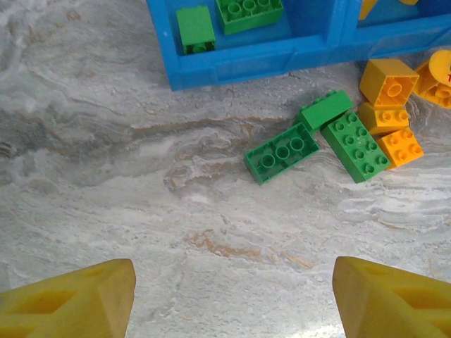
> Mirror this picture across its vertical midline: is the blue tray seen at (317, 33) now right or left of centre?
left
> If the photo were read like a map with north at the top, which of the bigger green brick seen at (266, 161) or the small green brick seen at (325, 109) would be further south?
the bigger green brick
